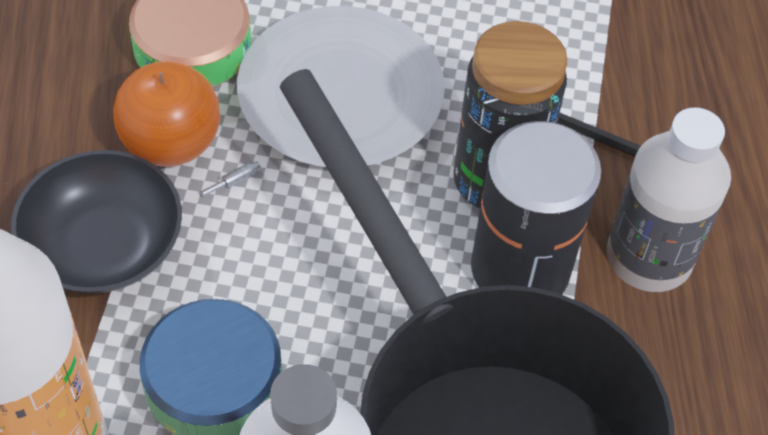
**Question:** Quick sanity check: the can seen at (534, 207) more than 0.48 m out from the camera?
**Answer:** Yes

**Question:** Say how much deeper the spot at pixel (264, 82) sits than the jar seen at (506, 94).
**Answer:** 0.147 m

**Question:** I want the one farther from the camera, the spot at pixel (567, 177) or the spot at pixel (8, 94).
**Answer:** The spot at pixel (8, 94)

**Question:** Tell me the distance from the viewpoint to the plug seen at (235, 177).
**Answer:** 0.911 m

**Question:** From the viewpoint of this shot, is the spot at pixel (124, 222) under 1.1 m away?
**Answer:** Yes

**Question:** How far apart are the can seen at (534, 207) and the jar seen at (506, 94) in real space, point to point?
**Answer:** 0.077 m

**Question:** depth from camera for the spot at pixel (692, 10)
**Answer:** 1.023 m

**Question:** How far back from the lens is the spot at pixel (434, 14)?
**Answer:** 1.010 m

